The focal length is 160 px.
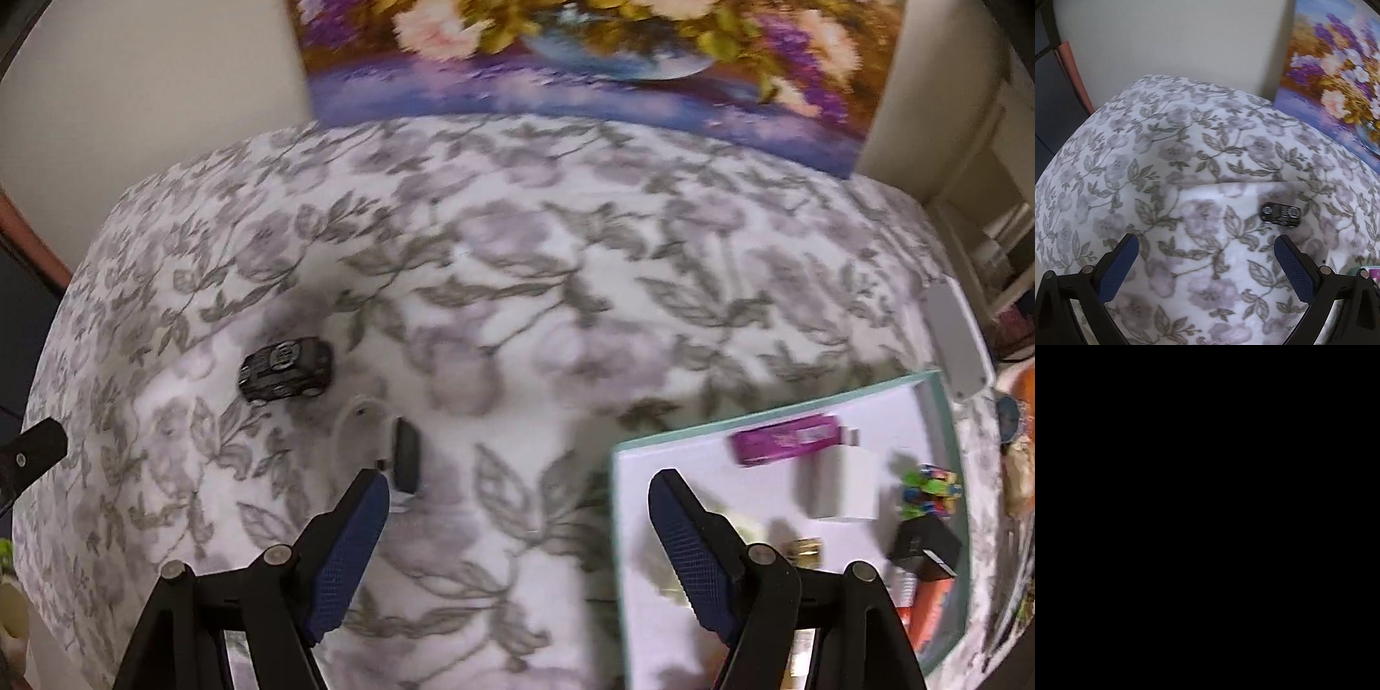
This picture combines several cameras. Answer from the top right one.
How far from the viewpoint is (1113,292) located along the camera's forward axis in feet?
0.190

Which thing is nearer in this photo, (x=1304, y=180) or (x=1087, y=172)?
(x=1304, y=180)

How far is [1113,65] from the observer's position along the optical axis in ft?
1.997

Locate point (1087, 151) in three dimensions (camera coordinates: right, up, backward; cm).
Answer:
(-30.4, 6.2, -33.4)

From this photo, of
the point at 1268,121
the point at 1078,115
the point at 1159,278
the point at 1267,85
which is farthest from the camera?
the point at 1078,115

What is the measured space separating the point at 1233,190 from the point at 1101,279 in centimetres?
23.1

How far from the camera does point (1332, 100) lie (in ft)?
0.925

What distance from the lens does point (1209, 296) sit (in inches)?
7.19

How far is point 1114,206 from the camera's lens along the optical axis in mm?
257

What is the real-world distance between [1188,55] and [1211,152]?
15.12 inches

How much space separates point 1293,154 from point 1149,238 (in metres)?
0.317

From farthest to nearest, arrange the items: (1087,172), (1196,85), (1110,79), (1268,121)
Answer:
(1110,79) → (1196,85) → (1268,121) → (1087,172)

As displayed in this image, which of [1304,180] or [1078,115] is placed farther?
[1078,115]

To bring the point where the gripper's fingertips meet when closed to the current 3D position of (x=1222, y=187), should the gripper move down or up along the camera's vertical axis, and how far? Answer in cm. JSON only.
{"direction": "up", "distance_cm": 2.1}

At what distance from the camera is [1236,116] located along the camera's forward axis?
1.215 ft

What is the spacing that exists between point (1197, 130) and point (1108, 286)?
0.328m

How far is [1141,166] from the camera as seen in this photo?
0.983 ft

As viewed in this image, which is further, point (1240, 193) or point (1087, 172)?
point (1087, 172)

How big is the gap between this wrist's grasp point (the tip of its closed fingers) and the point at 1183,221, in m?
0.125

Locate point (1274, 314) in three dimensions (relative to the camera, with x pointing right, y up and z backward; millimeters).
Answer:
(103, -210, -159)

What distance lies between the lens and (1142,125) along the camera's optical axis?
1.201 feet

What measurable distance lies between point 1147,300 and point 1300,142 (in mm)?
428

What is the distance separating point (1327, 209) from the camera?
241 mm

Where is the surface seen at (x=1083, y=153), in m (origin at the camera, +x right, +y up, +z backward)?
(-0.318, 0.056, -0.331)

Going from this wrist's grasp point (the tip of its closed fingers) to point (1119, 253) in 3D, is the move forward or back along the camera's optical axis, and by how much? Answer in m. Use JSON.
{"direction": "back", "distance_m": 0.052}

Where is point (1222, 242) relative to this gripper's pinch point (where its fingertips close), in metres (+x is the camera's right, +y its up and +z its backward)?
(0.025, -0.057, -0.099)

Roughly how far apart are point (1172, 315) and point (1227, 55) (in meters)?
0.613
